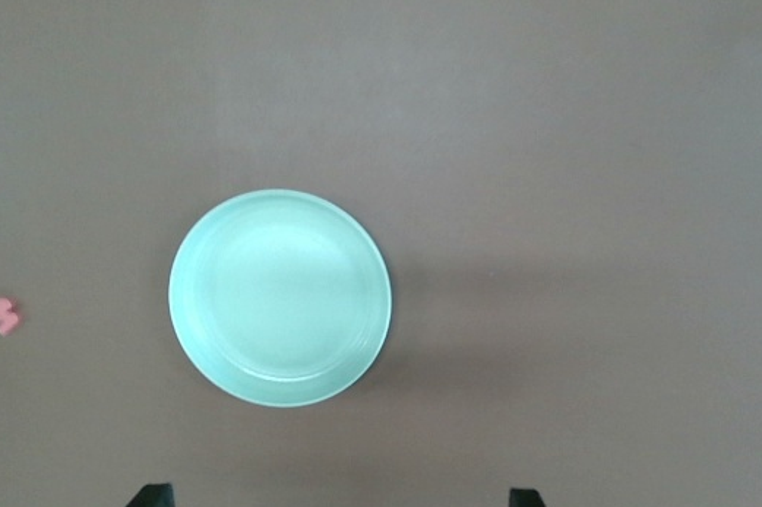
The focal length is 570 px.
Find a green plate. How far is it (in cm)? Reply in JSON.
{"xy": [280, 297], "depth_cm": 52.5}
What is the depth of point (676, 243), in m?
0.510
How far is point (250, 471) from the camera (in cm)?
56.6
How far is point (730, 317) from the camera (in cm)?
52.3
